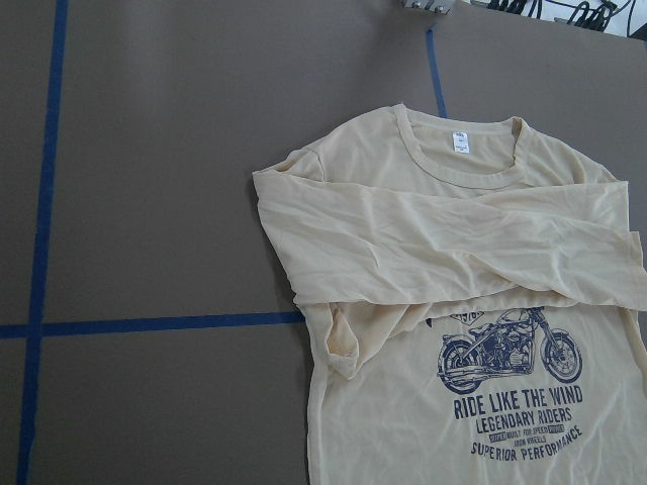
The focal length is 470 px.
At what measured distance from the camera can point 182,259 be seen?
399mm

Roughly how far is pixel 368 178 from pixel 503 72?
0.265 m

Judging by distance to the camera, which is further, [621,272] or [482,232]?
[621,272]

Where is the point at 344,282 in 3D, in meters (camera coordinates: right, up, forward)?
(0.018, -0.034, 0.425)

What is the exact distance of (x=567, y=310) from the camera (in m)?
0.512

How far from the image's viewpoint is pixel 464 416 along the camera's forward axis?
43.3 cm

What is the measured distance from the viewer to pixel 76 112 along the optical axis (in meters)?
0.409

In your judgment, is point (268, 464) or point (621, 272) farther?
point (621, 272)

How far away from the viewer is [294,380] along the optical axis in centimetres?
39.7

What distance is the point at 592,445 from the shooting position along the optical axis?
18.35 inches

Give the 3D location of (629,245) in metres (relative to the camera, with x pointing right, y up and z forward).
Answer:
(0.372, 0.000, 0.571)

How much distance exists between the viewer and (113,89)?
16.80 inches

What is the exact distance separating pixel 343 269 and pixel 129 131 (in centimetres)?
22.7

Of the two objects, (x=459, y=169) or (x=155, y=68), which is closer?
(x=155, y=68)

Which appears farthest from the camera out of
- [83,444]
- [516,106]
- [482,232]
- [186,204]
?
[516,106]

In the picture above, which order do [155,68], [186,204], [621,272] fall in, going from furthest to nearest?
1. [621,272]
2. [155,68]
3. [186,204]

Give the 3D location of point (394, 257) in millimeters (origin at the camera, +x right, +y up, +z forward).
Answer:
(69, -12, 459)

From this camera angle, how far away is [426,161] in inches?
20.23

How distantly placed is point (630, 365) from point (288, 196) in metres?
0.419

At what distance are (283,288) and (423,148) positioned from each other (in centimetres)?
22.7

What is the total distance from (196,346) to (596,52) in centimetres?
68.2

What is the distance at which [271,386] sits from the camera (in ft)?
1.278

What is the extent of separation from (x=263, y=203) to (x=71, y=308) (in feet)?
0.589
